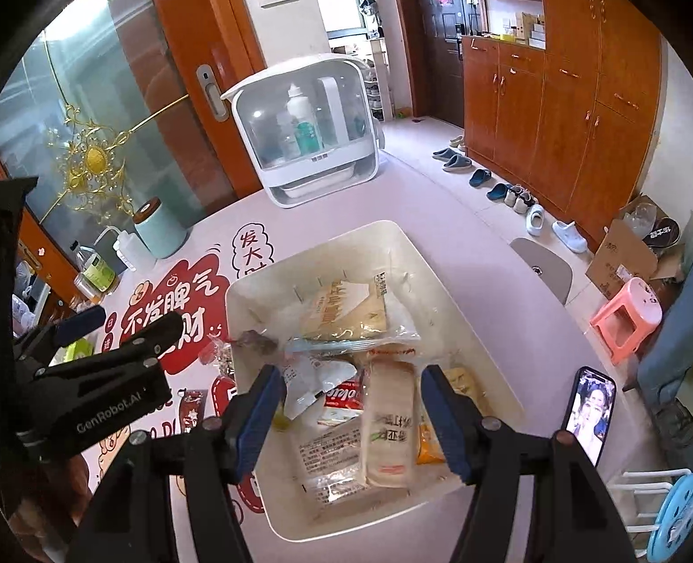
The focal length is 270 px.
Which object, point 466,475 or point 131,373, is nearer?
point 466,475

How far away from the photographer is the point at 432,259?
41.7 centimetres

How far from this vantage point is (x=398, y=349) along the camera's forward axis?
0.926 ft

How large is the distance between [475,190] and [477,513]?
1983mm

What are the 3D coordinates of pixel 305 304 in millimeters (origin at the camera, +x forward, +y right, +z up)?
(405, -61, -34)

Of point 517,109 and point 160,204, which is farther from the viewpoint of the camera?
point 517,109

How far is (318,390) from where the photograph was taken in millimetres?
267

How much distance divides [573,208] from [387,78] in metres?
2.470

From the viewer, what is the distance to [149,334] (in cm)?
11.8

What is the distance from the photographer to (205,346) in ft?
1.315

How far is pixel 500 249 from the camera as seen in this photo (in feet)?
1.316

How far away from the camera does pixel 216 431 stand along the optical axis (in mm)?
71

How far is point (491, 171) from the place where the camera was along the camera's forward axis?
70.32 inches

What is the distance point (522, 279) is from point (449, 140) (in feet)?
7.935

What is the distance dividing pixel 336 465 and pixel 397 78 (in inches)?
135.55

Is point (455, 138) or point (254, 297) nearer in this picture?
point (254, 297)

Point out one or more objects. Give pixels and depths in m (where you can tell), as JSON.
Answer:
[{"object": "beige cracker pack", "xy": [390, 432], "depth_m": 0.222}, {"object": "white bin", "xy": [417, 279], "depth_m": 0.341}, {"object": "phone", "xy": [590, 415]}]

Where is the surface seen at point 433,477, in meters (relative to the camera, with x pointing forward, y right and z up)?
(0.222, 0.092, -0.206)
